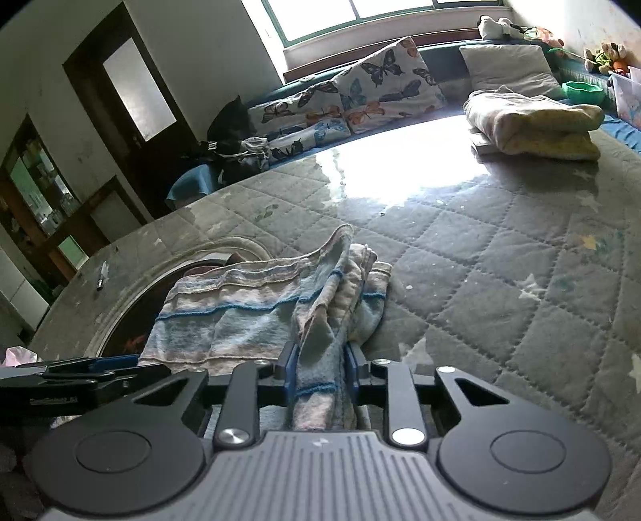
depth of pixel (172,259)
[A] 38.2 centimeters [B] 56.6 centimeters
[A] 38.2 centimeters
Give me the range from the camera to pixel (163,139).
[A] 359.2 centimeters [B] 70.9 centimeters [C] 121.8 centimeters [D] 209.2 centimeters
[D] 209.2 centimeters
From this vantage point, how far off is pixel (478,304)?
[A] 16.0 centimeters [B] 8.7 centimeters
[A] 16.0 centimeters
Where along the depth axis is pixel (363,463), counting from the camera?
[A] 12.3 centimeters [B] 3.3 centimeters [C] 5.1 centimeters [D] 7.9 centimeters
[C] 5.1 centimeters
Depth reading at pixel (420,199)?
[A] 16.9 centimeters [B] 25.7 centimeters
[B] 25.7 centimeters
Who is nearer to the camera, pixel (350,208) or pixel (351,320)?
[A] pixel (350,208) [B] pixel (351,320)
[B] pixel (351,320)
